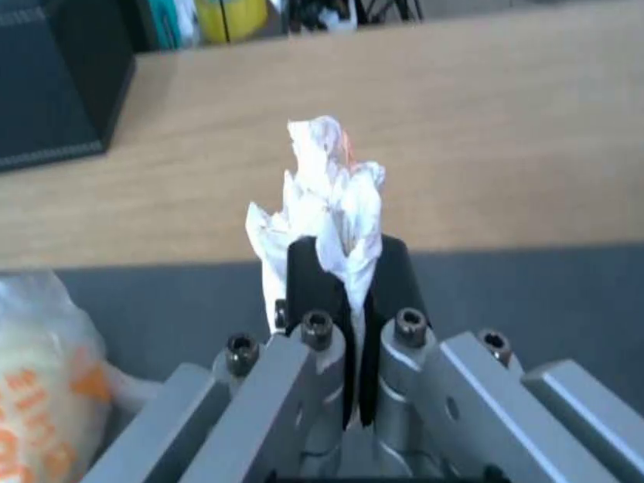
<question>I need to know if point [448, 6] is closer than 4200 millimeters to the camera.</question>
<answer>yes</answer>
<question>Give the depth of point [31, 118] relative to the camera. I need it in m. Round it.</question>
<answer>0.28 meters</answer>
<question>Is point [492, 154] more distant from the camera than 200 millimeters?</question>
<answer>yes</answer>
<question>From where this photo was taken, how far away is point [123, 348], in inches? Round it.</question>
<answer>8 inches</answer>
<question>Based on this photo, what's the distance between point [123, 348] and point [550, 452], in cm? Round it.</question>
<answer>21 centimeters</answer>
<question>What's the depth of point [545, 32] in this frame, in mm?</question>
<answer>386 millimeters</answer>
